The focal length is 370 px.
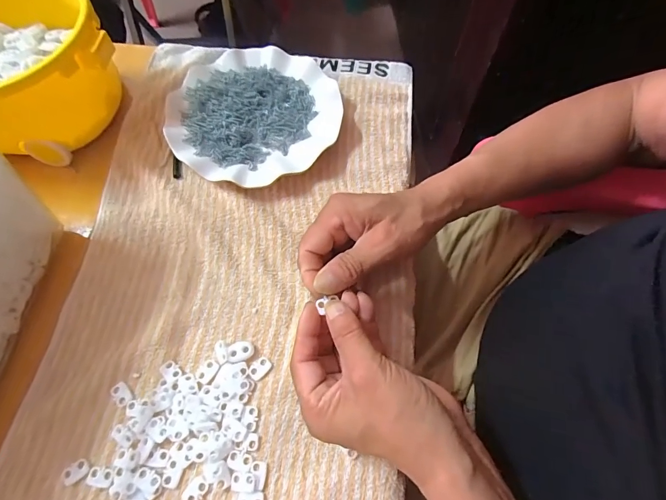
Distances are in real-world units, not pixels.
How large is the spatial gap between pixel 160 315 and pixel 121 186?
0.152 meters

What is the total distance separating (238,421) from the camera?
28.7cm

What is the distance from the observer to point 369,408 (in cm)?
22.7

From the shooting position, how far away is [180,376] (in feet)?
0.987

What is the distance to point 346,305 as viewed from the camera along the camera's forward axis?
273 mm

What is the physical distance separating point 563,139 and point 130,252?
1.344ft

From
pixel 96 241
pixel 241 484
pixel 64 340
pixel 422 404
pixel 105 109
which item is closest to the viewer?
pixel 422 404

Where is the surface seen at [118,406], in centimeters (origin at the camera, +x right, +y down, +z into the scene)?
(-16.9, 12.2, 29.3)

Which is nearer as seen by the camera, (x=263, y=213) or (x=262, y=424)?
(x=262, y=424)

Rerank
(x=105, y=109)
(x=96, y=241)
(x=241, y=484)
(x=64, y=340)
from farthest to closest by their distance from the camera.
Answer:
(x=105, y=109)
(x=96, y=241)
(x=64, y=340)
(x=241, y=484)

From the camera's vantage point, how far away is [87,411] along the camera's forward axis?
0.292 meters

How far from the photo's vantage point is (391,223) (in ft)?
0.897

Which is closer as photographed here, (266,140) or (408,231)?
(408,231)

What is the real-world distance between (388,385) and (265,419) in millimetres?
119

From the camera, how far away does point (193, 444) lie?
0.280m

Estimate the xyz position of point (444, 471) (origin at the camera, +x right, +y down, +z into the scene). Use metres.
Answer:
(0.064, 0.126, 0.213)

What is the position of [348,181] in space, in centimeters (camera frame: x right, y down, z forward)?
(1.6, -7.0, 38.2)

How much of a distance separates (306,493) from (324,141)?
0.309m

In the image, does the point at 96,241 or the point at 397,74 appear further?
the point at 397,74

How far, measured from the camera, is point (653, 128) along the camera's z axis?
30.9cm

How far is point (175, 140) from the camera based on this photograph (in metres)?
0.381

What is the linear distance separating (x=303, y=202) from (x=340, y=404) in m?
0.198

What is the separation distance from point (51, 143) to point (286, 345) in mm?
304
